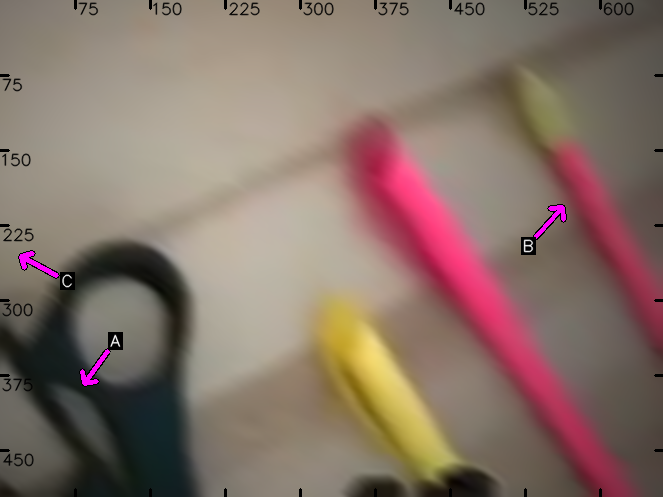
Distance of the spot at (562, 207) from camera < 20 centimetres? No.
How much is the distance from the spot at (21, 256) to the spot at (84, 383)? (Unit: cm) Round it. 3 centimetres.
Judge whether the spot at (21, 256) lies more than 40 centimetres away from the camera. No.
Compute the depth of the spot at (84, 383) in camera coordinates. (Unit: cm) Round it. 25 centimetres.
